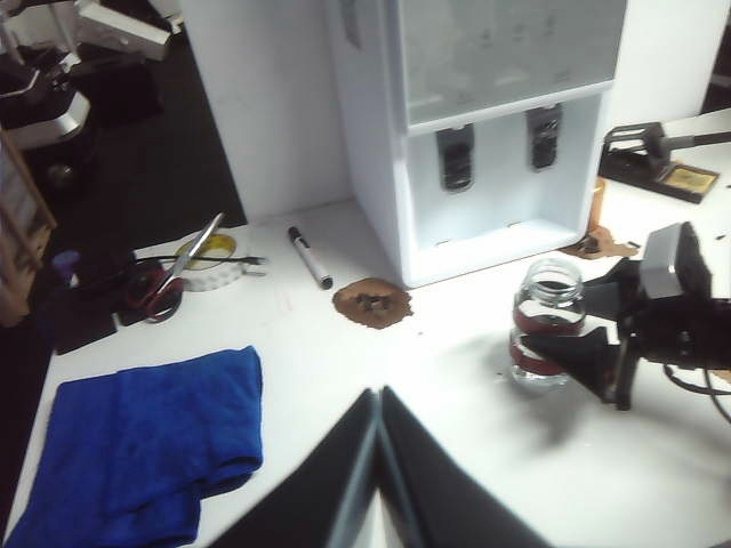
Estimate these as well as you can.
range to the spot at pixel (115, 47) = 462 cm.
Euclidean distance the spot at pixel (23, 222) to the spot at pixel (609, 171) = 261 cm.
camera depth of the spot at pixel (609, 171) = 81 cm.
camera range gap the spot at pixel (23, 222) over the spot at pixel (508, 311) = 185 cm.
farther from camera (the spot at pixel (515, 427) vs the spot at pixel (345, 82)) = The spot at pixel (345, 82).
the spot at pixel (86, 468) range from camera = 50 cm.
